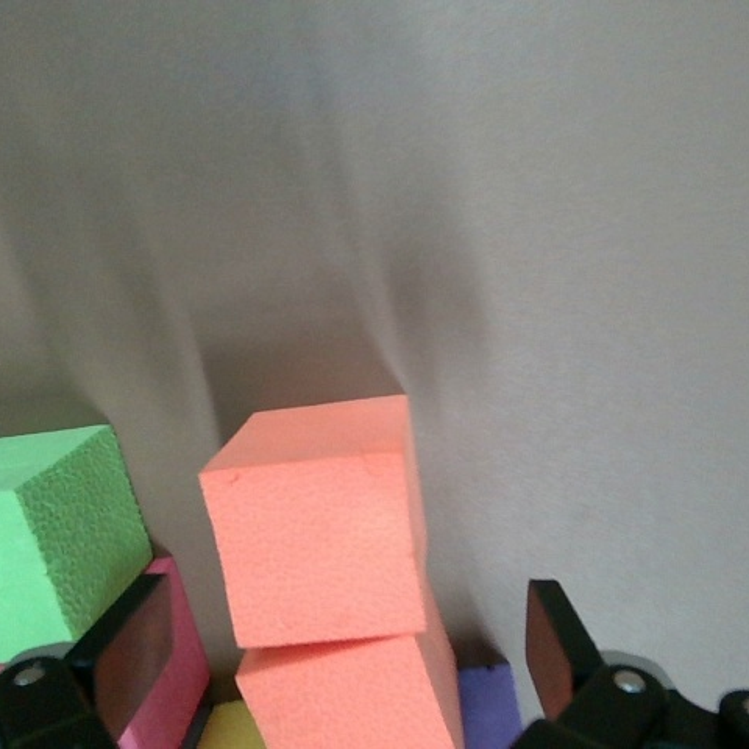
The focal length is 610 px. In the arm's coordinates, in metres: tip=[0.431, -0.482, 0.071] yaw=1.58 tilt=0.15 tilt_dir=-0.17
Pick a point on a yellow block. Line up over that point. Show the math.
Yellow block: pixel (236, 718)
Spot straight below the gripper: (351, 602)
Offset right in the picture ≈ -0.059 m
Offset up in the picture ≈ -0.099 m
Picture right, in the arm's axes = (cos(yaw), sin(yaw)) = (cos(1.58), sin(1.58)) = (-0.009, 1.000)
Picture up, in the arm's axes = (-sin(yaw), cos(yaw)) = (-1.000, -0.009)
Move = offset right * picture right + offset up * picture up = -0.059 * (-0.009, 1.000) + (-0.099) * (-1.000, -0.009) = (0.100, -0.058) m
Target = tip + move = (0.431, -0.482) + (0.100, -0.058) = (0.531, -0.540) m
Length of the move = sqrt(0.100^2 + (-0.058)^2) = 0.116 m
Lined up before the move (within 0.02 m)? 0.116 >= 0.02, so no
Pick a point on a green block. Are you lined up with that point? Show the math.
Green block: pixel (14, 534)
Spot straight below the gripper: (351, 602)
Offset right in the picture ≈ -0.104 m
Offset up in the picture ≈ 0.013 m
Picture right, in the arm's axes = (cos(yaw), sin(yaw)) = (cos(1.58), sin(1.58)) = (-0.009, 1.000)
Picture up, in the arm's axes = (-sin(yaw), cos(yaw)) = (-1.000, -0.009)
Move = offset right * picture right + offset up * picture up = -0.104 * (-0.009, 1.000) + 0.013 * (-1.000, -0.009) = (-0.012, -0.104) m
Target = tip + move = (0.431, -0.482) + (-0.012, -0.104) = (0.419, -0.586) m
Length of the move = sqrt((-0.012)^2 + (-0.104)^2) = 0.105 m
Lined up (within 0.02 m)? 0.105 >= 0.02, so no
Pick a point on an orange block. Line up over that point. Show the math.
Orange block: pixel (312, 495)
Spot straight below the gripper: (351, 602)
Offset right in the picture ≈ -0.010 m
Offset up in the picture ≈ 0.031 m
Picture right, in the arm's axes = (cos(yaw), sin(yaw)) = (cos(1.58), sin(1.58)) = (-0.009, 1.000)
Picture up, in the arm's axes = (-sin(yaw), cos(yaw)) = (-1.000, -0.009)
Move = offset right * picture right + offset up * picture up = -0.010 * (-0.009, 1.000) + 0.031 * (-1.000, -0.009) = (-0.031, -0.010) m
Target = tip + move = (0.431, -0.482) + (-0.031, -0.010) = (0.400, -0.492) m
Length of the move = sqrt((-0.031)^2 + (-0.010)^2) = 0.033 m
Lined up before the move (within 0.02 m)? 0.033 >= 0.02, so no
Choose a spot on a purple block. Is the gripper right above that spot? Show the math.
Purple block: pixel (493, 724)
Spot straight below the gripper: (351, 602)
Offset right in the picture ≈ 0.048 m
Offset up in the picture ≈ -0.085 m
Picture right, in the arm's axes = (cos(yaw), sin(yaw)) = (cos(1.58), sin(1.58)) = (-0.009, 1.000)
Picture up, in the arm's axes = (-sin(yaw), cos(yaw)) = (-1.000, -0.009)
Move = offset right * picture right + offset up * picture up = 0.048 * (-0.009, 1.000) + (-0.085) * (-1.000, -0.009) = (0.085, 0.049) m
Target = tip + move = (0.431, -0.482) + (0.085, 0.049) = (0.516, -0.433) m
Length of the move = sqrt(0.085^2 + 0.049^2) = 0.098 m
Lined up (within 0.02 m)? 0.098 >= 0.02, so no
